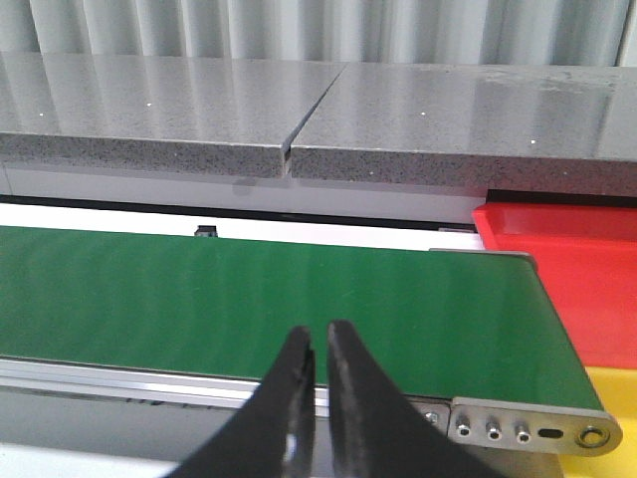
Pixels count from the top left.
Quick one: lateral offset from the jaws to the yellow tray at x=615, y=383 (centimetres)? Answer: right by 19.0
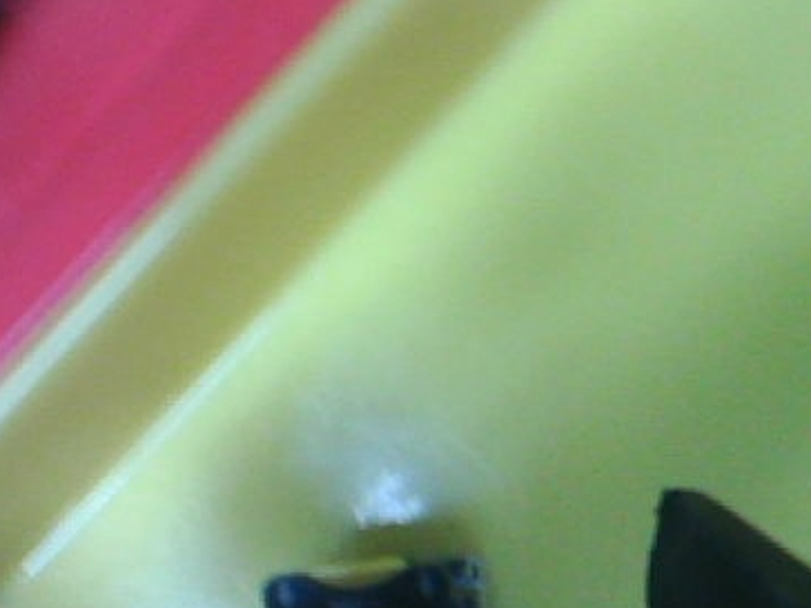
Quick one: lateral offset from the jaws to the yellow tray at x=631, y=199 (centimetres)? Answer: right by 4.9
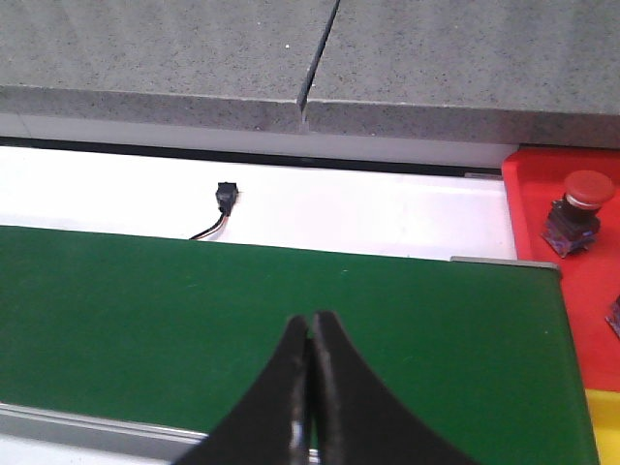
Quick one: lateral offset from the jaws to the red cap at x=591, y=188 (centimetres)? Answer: right by 22.5
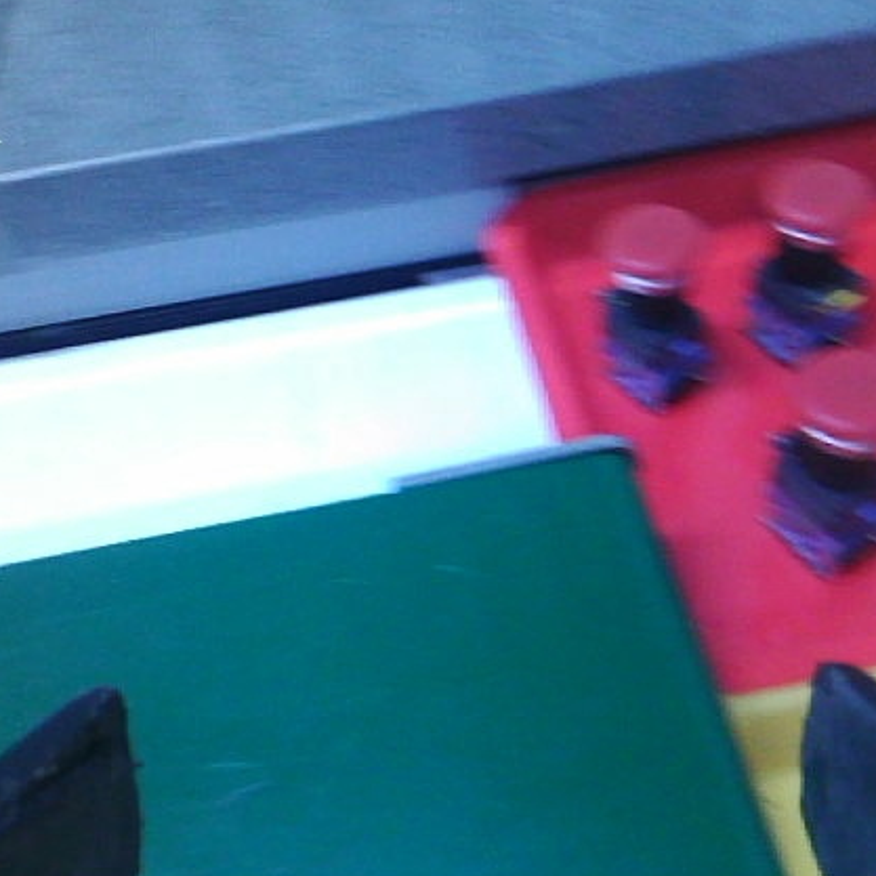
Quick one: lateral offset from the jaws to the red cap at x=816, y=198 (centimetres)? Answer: right by 12.6
